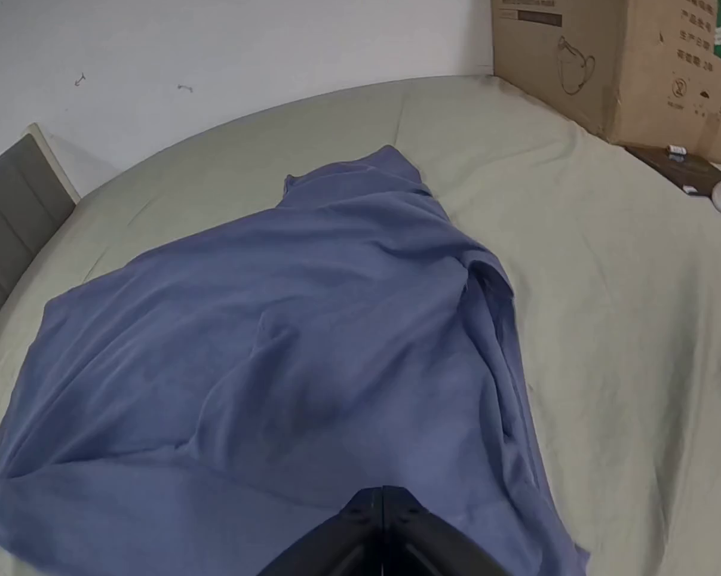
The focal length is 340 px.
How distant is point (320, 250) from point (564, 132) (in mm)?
512

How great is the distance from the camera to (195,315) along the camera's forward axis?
0.908 ft

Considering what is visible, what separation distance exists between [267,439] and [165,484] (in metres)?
0.09

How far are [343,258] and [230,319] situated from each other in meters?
0.11

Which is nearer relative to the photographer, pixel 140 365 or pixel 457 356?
pixel 457 356

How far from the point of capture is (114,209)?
0.68m

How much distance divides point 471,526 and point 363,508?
0.10 m

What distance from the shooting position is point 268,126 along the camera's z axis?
76.1cm

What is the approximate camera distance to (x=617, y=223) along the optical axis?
0.31 m

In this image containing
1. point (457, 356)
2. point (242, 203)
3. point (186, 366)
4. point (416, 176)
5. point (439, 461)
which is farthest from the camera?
point (242, 203)

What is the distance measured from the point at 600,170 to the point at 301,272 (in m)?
0.44

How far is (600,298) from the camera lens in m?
0.24

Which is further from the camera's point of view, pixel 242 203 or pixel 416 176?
pixel 242 203

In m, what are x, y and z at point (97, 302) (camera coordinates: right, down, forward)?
(-0.317, 0.002, 0.334)

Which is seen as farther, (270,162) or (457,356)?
(270,162)

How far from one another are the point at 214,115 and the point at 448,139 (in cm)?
81.2

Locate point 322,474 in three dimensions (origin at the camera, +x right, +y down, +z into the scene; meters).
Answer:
(-0.023, 0.105, 0.172)

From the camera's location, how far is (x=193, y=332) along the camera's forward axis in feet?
0.88

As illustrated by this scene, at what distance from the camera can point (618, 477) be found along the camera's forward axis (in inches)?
5.71

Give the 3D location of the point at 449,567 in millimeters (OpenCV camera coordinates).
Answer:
(19, 59, 54)

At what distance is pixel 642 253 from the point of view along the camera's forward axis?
0.28 meters

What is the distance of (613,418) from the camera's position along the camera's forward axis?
17.3 cm

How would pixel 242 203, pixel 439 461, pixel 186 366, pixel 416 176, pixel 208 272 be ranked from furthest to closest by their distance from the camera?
pixel 242 203, pixel 416 176, pixel 208 272, pixel 186 366, pixel 439 461
